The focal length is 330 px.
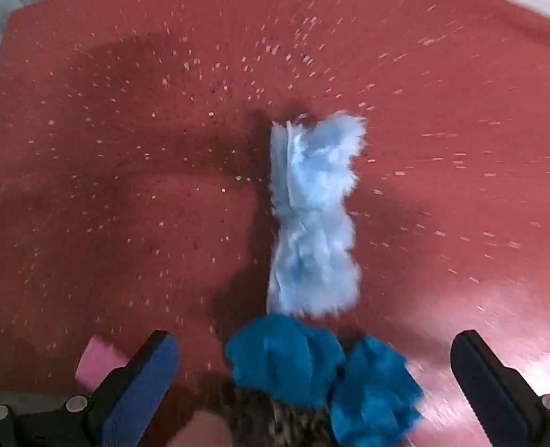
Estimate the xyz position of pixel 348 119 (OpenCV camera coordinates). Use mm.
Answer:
(45, -66, 192)

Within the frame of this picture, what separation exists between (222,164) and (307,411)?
18.9cm

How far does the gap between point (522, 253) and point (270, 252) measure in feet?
0.763

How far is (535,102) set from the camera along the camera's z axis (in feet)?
0.829

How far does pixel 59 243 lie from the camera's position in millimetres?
238

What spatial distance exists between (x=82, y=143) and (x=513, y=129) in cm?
40.6

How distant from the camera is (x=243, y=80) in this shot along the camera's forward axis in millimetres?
252

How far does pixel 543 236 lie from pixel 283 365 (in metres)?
0.276

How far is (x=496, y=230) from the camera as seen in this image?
23.9 centimetres

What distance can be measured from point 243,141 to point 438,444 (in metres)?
0.318

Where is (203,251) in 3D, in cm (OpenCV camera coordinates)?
(-5.4, 2.1, 23.8)

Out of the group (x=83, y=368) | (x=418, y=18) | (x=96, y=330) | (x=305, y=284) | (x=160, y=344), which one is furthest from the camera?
(x=418, y=18)

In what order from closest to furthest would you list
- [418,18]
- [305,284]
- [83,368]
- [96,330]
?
[305,284] → [83,368] → [96,330] → [418,18]

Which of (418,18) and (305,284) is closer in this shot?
(305,284)

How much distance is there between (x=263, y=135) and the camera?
0.810 ft

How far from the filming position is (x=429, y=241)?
9.39 inches

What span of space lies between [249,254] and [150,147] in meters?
0.118

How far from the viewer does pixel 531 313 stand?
231mm

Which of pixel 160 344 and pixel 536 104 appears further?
pixel 536 104

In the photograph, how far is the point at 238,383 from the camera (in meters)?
0.202

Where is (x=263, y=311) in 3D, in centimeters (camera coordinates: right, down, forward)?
(-0.9, 6.4, 23.3)

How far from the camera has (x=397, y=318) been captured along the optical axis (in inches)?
9.14
